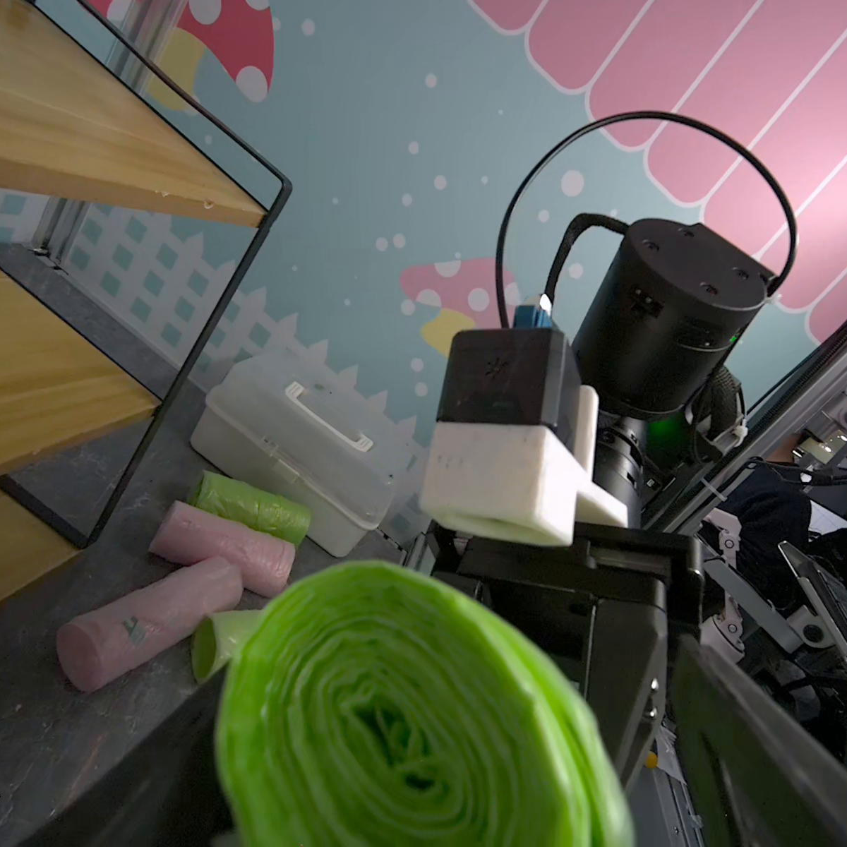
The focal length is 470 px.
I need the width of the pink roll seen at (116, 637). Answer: 50 mm.
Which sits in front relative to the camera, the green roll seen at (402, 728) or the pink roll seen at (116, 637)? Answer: The green roll.
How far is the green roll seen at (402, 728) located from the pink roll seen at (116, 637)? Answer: 406 mm.
